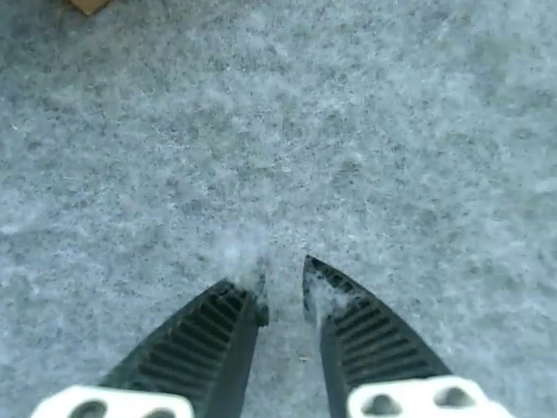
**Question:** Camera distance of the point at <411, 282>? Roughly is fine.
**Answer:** Approximately 13 centimetres

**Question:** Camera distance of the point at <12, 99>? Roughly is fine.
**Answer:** Approximately 14 centimetres

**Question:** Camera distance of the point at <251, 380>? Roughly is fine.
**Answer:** Approximately 13 centimetres

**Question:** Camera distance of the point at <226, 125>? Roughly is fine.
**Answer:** Approximately 14 centimetres

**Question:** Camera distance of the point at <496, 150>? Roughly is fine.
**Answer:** Approximately 13 centimetres

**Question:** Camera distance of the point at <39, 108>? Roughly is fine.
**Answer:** Approximately 14 centimetres

